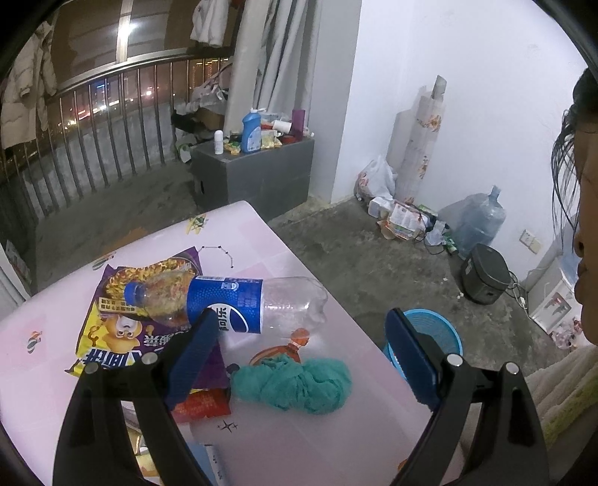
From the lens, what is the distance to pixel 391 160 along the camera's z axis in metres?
1.471

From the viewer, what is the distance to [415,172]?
129.3cm

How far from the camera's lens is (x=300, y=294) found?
0.237m

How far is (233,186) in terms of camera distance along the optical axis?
3.031 ft

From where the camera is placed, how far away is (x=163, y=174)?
67.56 inches

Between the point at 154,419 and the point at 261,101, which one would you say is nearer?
the point at 154,419

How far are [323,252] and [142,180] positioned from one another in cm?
173.4

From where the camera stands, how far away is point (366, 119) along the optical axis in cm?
113.6

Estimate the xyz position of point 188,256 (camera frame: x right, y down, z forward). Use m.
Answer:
(-0.158, 0.006, 0.300)

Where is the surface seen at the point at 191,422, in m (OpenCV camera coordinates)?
(-0.113, 0.179, 0.172)

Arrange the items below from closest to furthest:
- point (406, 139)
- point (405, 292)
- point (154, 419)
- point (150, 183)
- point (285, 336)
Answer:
point (154, 419), point (285, 336), point (405, 292), point (406, 139), point (150, 183)

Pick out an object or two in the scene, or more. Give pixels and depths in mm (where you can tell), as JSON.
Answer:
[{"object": "pink table", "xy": [44, 322]}, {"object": "blue mesh basket", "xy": [429, 329]}, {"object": "empty Pepsi bottle", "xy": [231, 303], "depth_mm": 221}, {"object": "grey cabinet", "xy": [258, 175], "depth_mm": 991}, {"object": "crumpled teal cloth", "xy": [299, 385], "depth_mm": 176}, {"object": "black pot", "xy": [486, 280], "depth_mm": 827}]

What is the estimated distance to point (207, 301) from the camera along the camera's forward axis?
0.721 ft

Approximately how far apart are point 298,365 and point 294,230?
40.13 inches

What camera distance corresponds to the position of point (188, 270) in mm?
283

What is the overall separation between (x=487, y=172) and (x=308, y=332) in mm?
1479

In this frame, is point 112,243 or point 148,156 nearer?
point 112,243

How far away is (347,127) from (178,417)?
1.318 meters
